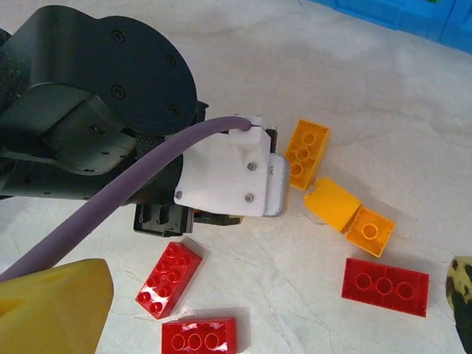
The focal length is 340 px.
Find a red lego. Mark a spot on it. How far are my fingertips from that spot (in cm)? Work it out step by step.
Where the fingertips would meet: pixel (278, 275), depth ≈ 9.3 cm
Red lego: pixel (386, 286), depth ≈ 26.9 cm
Forward = object depth − fingertip depth = 26.9 − 9.3 = 17.6 cm
Right of the fingertips ≈ 9.0 cm
Down from the fingertips ≈ 7.6 cm
Distance = √(forward² + right² + down²) = √(17.6² + 9.0² + 7.6²) = 21.2 cm
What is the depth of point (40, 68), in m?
0.117
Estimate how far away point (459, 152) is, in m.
0.303
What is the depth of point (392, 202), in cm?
30.6
